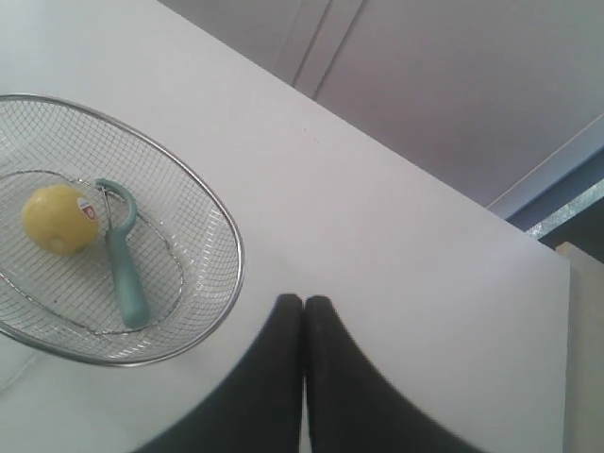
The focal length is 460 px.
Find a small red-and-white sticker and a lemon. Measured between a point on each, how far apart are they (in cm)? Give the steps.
Small red-and-white sticker: at (85, 205), depth ~ 42.4 cm
Lemon: at (59, 219), depth ~ 40.5 cm
Gap across the image ~ 1.8 cm
Depth gap = 42.4 - 40.5 = 1.9 cm
Straight-line distance = sqrt(gap across the image**2 + depth gap**2) = sqrt(1.8**2 + 1.9**2) = 2.6 cm
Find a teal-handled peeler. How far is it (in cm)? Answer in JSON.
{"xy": [133, 304], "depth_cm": 42.3}
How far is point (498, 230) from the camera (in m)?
0.69
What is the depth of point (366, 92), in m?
1.16
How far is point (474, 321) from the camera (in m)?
0.58
